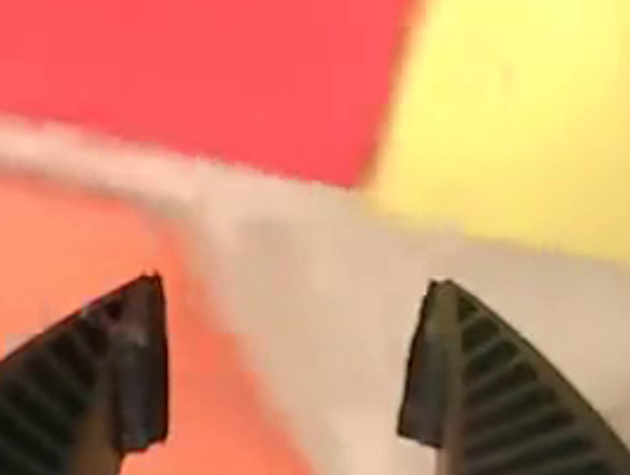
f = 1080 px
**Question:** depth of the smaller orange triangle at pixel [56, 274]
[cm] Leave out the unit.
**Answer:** 14.0

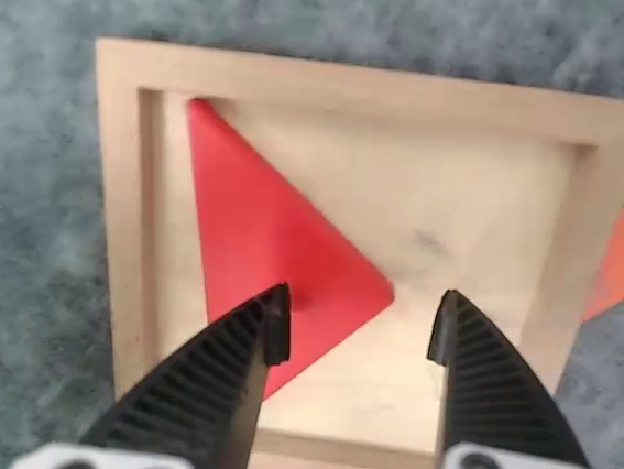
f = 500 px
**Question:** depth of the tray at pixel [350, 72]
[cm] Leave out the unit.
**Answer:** 10.7

